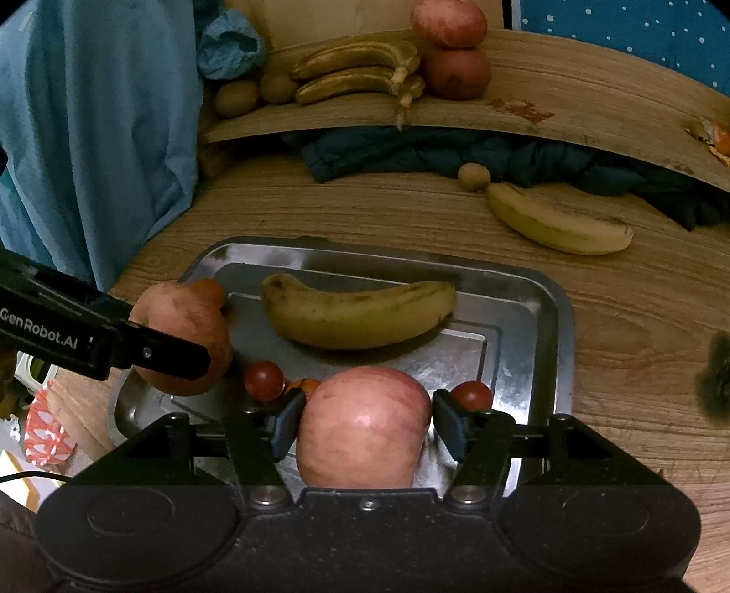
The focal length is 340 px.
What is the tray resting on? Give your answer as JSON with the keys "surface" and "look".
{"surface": "table or tabletop", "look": "brown wood grain"}
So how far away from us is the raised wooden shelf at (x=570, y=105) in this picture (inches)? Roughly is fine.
10 inches
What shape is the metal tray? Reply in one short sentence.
The tray is a rectangle with rounded corners.
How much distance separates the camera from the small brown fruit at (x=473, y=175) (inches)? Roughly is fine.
11 inches
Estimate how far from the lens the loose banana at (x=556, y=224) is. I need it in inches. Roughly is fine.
8 inches
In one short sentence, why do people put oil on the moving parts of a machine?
Oil reduces friction, so the parts move smoothly and wear out more slowly.
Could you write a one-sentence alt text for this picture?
Black grippers hold round pinkish fruit at a metal tray, with bananas and other produce around them.
